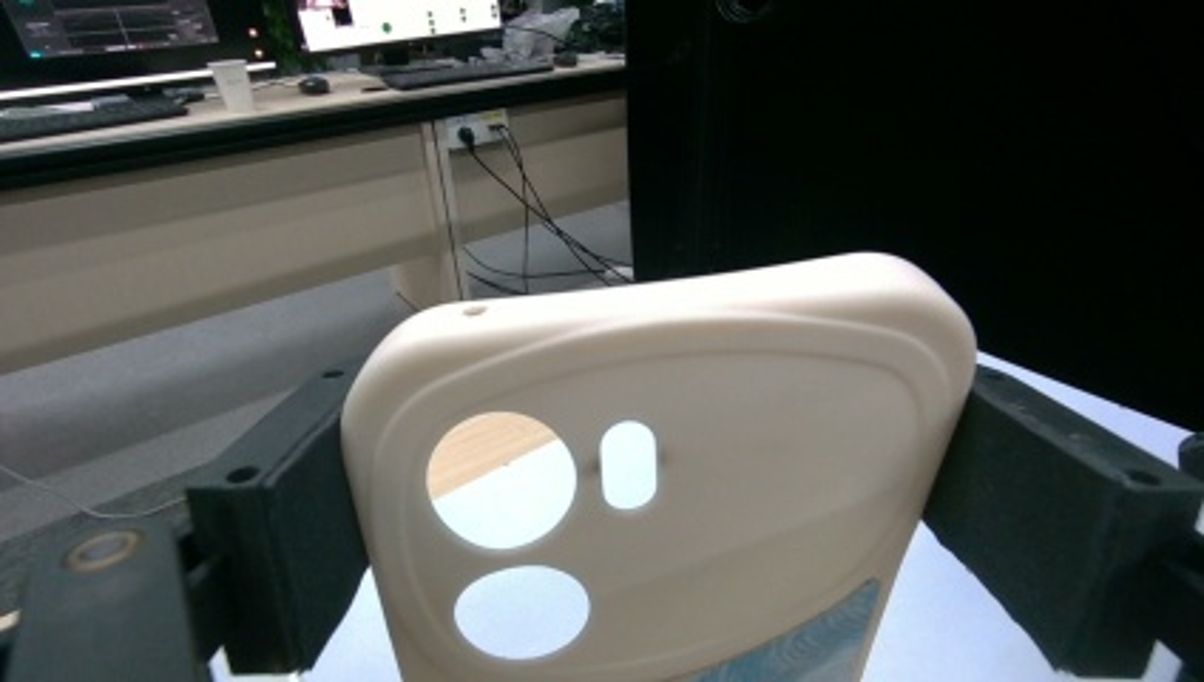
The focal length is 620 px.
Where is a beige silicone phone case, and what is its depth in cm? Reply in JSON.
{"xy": [787, 370], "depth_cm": 7.6}
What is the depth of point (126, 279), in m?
1.315
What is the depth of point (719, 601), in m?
0.089
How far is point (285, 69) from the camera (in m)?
1.625
